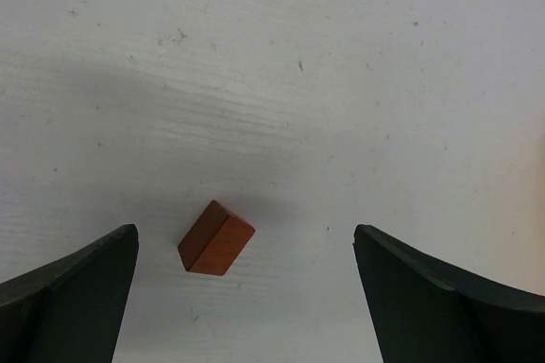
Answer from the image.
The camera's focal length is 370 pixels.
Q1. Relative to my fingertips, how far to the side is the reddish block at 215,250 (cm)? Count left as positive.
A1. 1.6

